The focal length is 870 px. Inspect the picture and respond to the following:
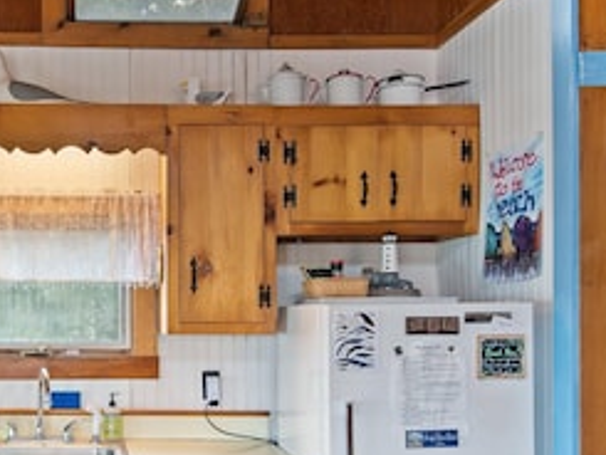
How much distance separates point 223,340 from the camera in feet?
11.2

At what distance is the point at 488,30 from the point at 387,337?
1.19 metres

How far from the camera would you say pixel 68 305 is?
3.34 meters

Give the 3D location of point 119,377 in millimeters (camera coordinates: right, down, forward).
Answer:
(-710, 582, 3311)

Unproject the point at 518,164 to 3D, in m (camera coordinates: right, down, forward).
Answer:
(0.66, -0.19, 2.97)

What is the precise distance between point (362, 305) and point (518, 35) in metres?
1.00

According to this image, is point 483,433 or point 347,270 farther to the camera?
point 347,270

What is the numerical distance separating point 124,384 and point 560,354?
158cm

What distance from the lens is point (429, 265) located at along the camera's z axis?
142 inches

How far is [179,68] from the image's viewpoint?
3.48 metres

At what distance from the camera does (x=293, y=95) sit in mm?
3304

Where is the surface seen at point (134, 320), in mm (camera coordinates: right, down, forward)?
(-654, 360, 3337)

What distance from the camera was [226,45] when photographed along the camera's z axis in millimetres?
3500

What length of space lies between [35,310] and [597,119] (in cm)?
205

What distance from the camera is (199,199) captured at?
3064 mm

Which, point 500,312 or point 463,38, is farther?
point 463,38

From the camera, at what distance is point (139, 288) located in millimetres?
3333

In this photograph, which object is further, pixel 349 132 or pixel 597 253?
pixel 349 132

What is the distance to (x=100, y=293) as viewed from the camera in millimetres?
3365

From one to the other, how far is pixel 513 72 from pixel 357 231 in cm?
72

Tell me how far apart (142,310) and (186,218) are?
0.50m
